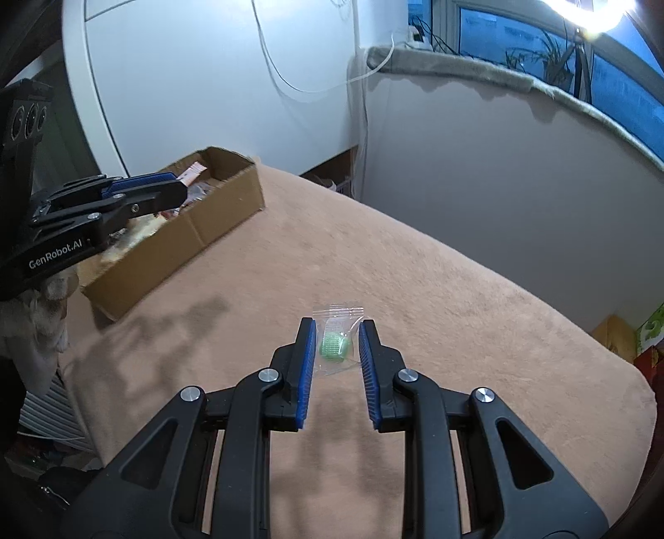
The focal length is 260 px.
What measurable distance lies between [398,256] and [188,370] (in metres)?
0.22

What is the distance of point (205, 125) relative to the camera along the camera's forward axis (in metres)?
0.38

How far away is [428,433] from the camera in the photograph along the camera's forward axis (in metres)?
0.05

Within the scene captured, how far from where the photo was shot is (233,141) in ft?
1.46

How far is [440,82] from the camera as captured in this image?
1.494ft

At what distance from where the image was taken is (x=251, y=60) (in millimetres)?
362

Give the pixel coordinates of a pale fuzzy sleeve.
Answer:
(37, 319)

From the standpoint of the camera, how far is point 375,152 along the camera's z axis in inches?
28.66

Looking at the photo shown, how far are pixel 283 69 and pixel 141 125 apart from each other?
314 mm

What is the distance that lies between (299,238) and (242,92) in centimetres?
35.6

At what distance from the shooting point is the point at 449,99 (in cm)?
47.0

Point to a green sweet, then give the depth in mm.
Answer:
[333, 344], 139 mm

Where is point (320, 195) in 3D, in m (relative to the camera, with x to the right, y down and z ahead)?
(-0.018, -0.088, 0.328)

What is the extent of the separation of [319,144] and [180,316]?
0.57m

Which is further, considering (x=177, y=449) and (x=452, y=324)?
(x=452, y=324)

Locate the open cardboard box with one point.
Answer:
(199, 236)

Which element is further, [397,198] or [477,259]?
[397,198]

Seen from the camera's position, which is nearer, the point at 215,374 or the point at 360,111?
the point at 215,374

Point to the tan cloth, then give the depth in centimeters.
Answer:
(436, 269), 23.6 centimeters

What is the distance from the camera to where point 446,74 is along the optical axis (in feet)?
1.41

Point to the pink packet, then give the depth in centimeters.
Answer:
(192, 172), 15.2 centimeters

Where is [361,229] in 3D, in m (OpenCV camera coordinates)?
(0.031, -0.036, 0.279)
